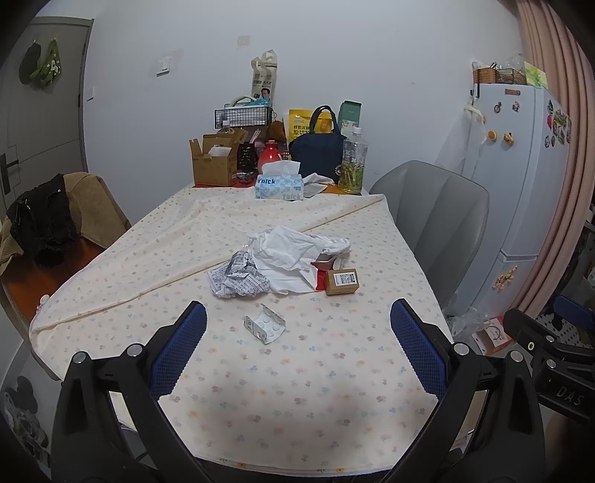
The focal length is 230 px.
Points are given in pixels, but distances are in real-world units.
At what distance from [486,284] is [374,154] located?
3.069 ft

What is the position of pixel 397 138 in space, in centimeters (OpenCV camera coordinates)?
(53.7, -53.4, 105.8)

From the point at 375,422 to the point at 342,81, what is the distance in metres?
1.245

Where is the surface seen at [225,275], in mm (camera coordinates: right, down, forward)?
(-96, 50, 293)

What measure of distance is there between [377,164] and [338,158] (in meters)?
0.452

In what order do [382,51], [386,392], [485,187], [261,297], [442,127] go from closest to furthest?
1. [386,392]
2. [261,297]
3. [382,51]
4. [485,187]
5. [442,127]

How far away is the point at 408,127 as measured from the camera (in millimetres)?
1021

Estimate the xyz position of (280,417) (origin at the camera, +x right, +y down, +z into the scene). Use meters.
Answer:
(-0.016, 0.179, 0.176)

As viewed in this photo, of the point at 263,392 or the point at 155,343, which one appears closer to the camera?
the point at 155,343

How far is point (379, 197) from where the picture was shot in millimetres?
713

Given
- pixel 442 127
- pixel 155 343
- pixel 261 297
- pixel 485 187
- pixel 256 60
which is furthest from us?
pixel 442 127

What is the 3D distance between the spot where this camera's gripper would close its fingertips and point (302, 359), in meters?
0.154

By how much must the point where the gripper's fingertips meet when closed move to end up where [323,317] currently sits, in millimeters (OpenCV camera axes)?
(37, 75, 172)

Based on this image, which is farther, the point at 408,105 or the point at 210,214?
the point at 408,105

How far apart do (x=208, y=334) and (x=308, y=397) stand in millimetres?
145

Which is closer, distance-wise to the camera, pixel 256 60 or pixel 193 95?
pixel 256 60

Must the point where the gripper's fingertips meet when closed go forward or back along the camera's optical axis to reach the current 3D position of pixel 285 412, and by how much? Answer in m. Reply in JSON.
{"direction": "forward", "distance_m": 0.051}

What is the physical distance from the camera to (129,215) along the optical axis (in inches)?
51.83

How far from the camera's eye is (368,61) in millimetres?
862

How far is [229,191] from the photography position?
708 millimetres

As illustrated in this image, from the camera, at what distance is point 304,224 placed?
1.696 ft

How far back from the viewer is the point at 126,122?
100.6 cm

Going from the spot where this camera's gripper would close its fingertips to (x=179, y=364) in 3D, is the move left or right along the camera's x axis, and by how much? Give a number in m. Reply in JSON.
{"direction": "left", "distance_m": 0.048}

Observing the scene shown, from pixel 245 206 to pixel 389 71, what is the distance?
3.409 ft

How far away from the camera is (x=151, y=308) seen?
279 millimetres

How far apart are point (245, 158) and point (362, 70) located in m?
0.747

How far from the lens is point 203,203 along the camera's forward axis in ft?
1.975
